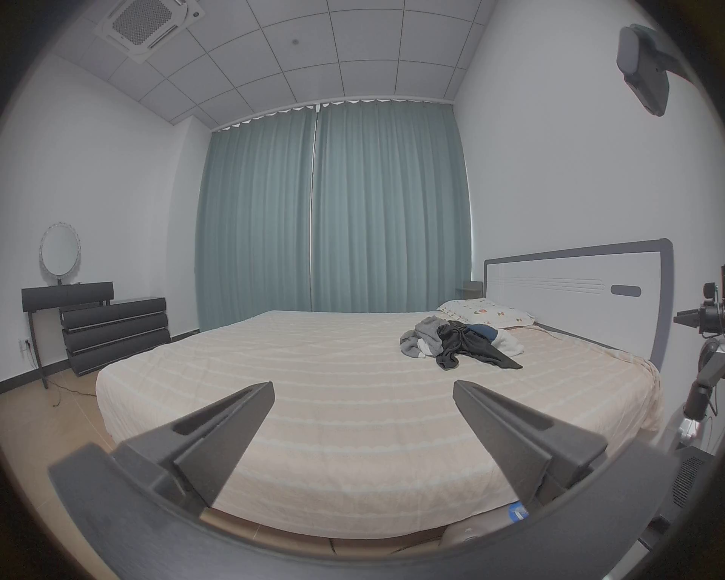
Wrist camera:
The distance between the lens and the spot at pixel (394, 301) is 195.8 centimetres.
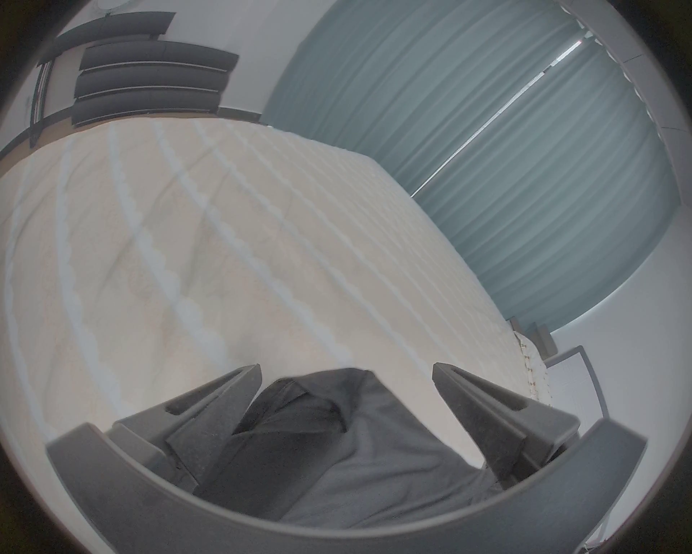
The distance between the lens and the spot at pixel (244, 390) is 7.3 centimetres.
